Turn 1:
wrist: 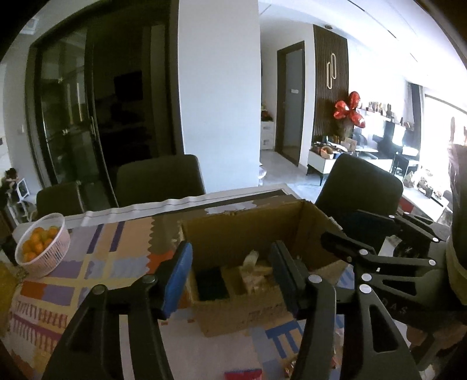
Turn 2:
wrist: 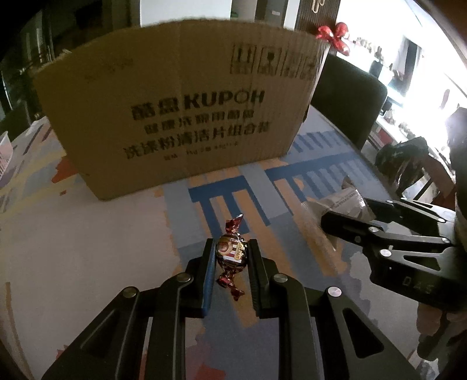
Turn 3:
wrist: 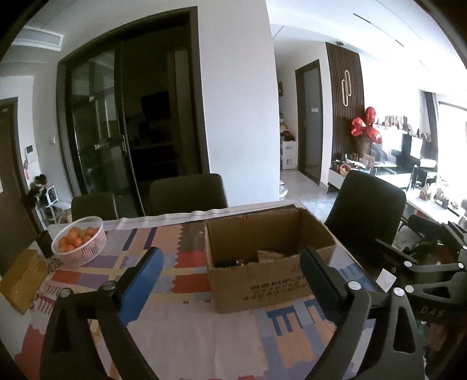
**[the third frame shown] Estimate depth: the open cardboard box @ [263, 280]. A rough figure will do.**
Close to 28 cm.

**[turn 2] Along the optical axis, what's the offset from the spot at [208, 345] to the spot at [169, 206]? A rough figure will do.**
The gap is 6 cm.

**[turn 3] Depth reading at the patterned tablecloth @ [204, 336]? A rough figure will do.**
Roughly 27 cm.

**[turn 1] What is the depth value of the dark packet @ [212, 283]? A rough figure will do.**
The depth is 32 cm.

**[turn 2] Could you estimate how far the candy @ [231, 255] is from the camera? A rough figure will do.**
Somewhere near 11 cm.

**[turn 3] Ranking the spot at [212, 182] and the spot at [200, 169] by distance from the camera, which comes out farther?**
That would be the spot at [200, 169].

